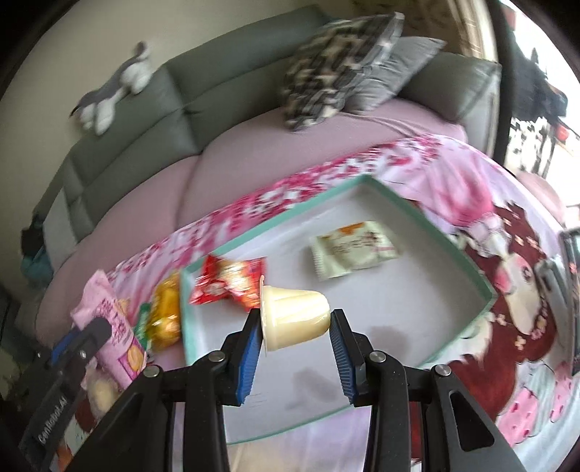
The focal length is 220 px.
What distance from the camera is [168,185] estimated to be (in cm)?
65.8

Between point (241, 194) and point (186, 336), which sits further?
point (241, 194)

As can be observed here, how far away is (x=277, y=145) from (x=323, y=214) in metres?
0.270

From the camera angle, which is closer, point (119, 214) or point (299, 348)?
point (299, 348)

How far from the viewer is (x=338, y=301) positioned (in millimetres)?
217

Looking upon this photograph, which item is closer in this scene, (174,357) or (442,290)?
(442,290)

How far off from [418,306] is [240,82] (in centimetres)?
97.1

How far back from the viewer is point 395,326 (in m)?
0.183

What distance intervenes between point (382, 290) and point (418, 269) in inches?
1.81

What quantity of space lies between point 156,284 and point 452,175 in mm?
516

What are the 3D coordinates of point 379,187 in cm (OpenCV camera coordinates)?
(11.2, -9.0, 26.9)

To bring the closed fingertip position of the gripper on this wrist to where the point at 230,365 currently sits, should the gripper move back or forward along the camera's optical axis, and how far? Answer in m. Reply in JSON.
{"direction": "back", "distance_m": 0.055}

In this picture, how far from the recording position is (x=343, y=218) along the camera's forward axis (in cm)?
28.3

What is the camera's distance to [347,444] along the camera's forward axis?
0.438ft

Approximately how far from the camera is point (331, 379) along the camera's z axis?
0.174m

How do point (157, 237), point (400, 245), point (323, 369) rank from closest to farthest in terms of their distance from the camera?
point (323, 369) < point (400, 245) < point (157, 237)

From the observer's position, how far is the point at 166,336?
22.6cm

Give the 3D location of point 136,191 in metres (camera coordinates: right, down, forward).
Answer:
(-0.677, -0.279, 0.756)

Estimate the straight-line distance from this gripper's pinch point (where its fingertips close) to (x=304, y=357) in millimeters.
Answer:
88

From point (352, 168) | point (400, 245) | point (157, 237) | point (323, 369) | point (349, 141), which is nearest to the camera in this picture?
point (323, 369)

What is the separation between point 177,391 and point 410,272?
220mm

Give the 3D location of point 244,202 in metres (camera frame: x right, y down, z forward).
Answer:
(-0.088, -0.094, 0.379)

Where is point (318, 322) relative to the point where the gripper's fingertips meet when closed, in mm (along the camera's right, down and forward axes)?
(12, -2, -18)

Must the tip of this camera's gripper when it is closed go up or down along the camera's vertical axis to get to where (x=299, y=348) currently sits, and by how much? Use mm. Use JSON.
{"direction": "down", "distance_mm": 52}

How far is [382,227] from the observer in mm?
247

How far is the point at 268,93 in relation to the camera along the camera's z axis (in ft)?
2.316

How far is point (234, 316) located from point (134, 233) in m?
0.504
